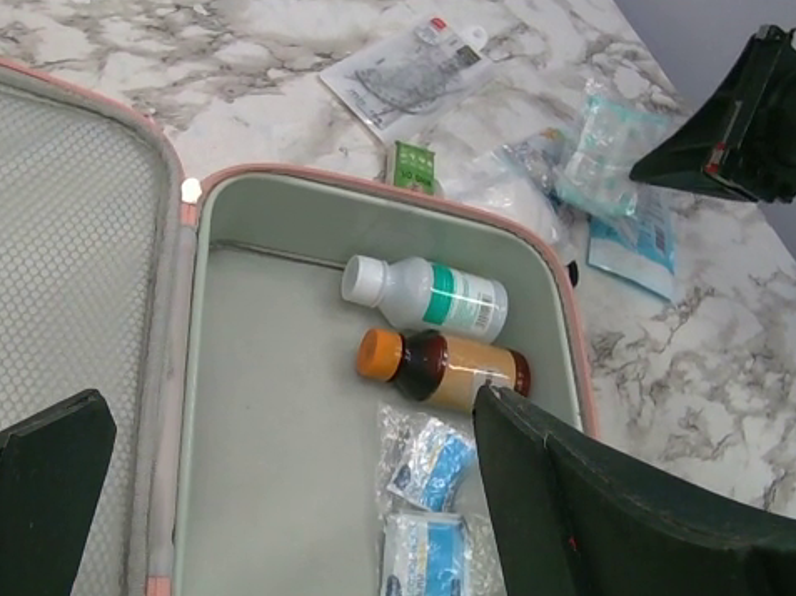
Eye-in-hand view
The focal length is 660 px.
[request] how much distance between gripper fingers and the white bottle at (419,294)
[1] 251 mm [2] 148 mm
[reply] 1
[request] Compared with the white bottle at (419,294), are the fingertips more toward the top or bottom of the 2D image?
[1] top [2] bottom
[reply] 2
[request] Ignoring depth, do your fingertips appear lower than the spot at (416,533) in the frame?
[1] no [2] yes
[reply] 1
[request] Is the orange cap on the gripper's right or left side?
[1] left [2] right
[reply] 2
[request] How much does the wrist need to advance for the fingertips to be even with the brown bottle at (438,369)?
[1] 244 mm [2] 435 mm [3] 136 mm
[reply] 3
